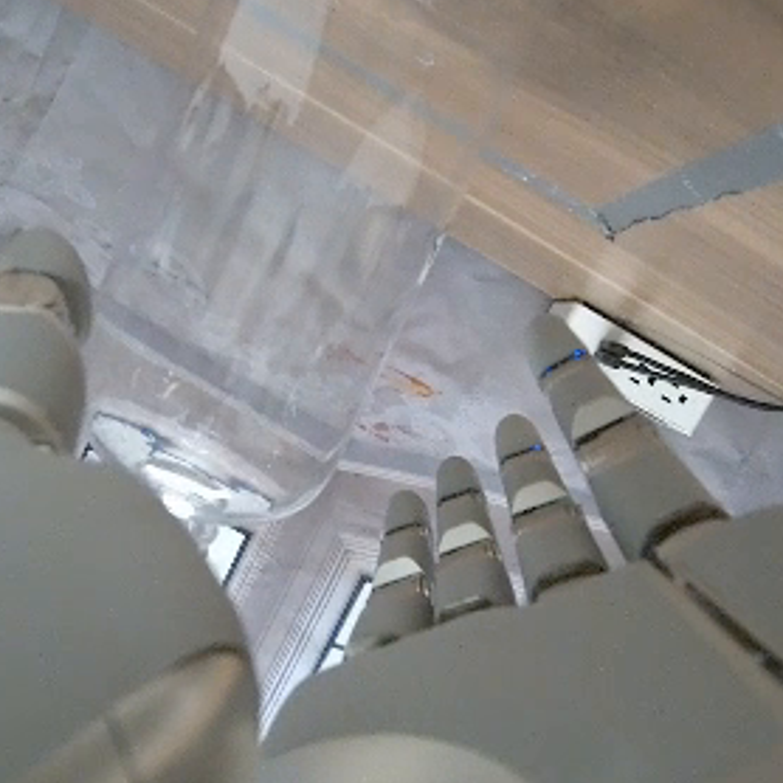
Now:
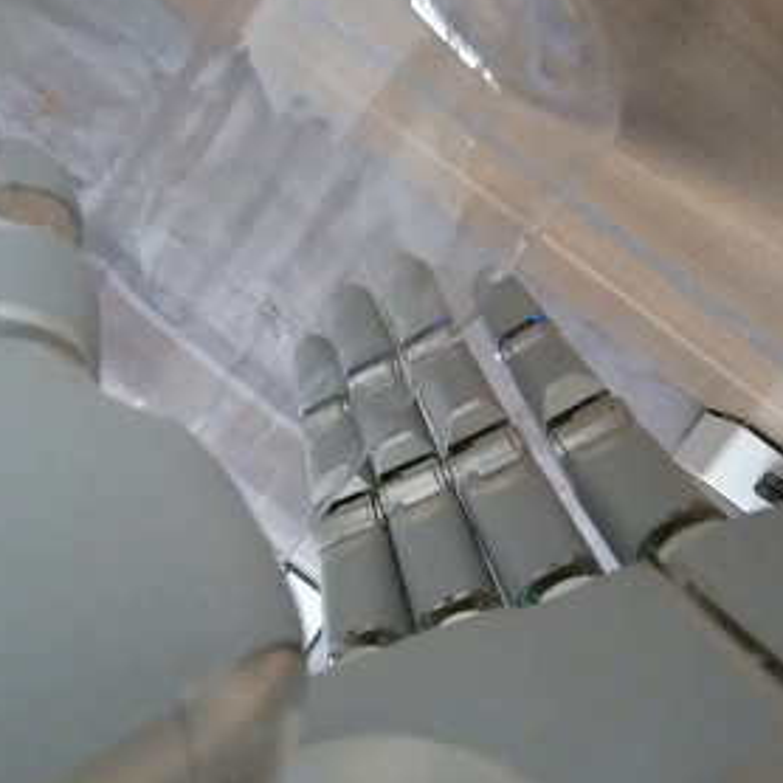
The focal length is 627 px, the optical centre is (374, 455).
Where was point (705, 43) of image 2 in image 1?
out of view
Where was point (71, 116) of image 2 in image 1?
out of view
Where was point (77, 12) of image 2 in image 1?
out of view
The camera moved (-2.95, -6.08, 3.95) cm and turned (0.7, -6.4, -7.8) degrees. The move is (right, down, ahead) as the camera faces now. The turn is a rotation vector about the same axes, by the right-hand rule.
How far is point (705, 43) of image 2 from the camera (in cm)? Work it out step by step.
In image 1: out of view, so can't triangulate
Estimated depth: about 11.3 cm
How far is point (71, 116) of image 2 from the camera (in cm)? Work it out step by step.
In image 1: out of view, so can't triangulate
Estimated depth: about 54.0 cm
